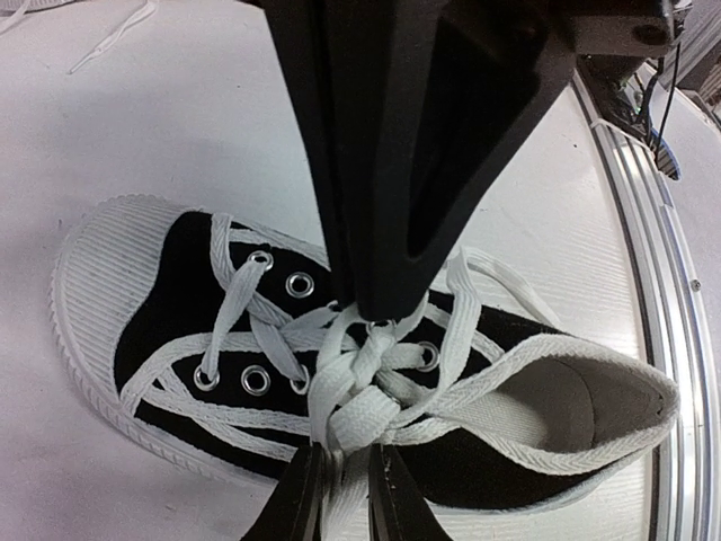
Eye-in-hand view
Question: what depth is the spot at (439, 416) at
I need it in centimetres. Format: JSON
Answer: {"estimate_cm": 9.4}

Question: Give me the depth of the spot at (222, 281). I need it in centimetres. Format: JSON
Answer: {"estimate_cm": 11.6}

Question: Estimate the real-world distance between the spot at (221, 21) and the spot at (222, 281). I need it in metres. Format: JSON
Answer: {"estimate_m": 0.241}

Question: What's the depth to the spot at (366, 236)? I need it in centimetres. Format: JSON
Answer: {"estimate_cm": 6.9}

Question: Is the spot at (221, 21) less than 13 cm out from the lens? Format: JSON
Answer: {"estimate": false}

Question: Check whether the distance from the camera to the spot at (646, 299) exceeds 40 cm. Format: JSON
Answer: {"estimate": false}

